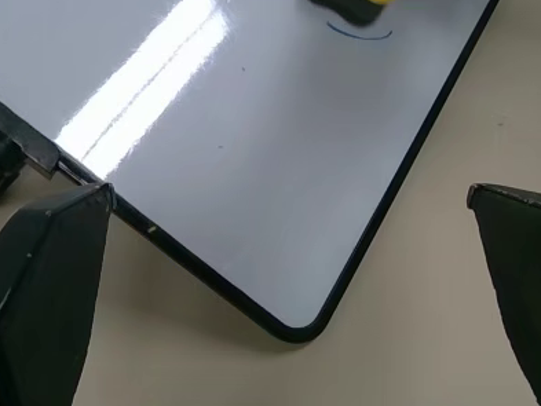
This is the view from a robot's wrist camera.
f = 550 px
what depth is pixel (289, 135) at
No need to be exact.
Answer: Approximately 191 mm.
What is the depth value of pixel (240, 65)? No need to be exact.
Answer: 188 mm, roughly.
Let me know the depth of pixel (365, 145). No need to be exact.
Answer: I'd estimate 204 mm.
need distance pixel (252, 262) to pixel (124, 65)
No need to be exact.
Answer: About 75 mm apart.
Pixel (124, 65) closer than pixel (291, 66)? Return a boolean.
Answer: true
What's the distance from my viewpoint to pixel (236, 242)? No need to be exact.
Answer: The camera is 175 mm from pixel (236, 242).
